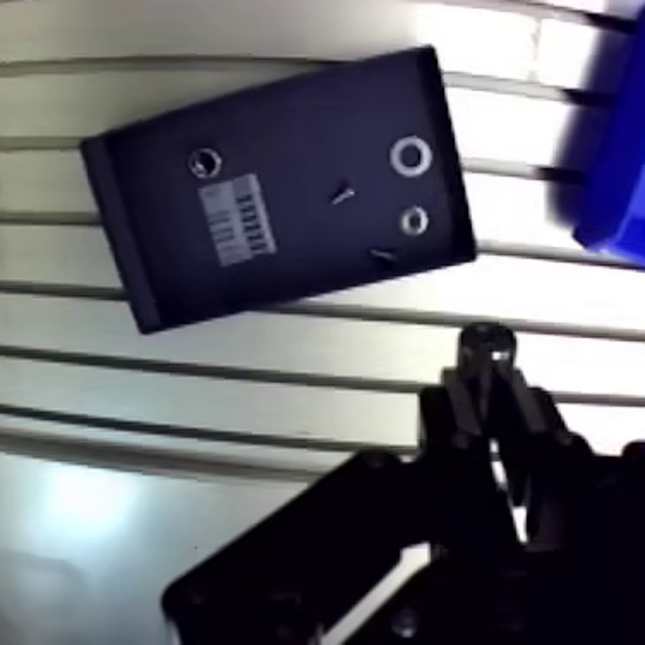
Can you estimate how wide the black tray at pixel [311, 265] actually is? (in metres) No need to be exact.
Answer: Best guess: 0.13 m.
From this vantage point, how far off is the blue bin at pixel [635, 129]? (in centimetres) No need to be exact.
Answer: It's 33 cm away.
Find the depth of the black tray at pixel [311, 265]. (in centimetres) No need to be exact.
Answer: Its depth is about 40 cm.
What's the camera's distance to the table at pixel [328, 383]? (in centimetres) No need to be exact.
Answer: I'd estimate 44 cm.
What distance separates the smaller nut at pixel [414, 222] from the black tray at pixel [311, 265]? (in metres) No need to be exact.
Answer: Looks like 0.07 m.
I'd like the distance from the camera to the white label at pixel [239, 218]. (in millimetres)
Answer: I'd say 388 mm.
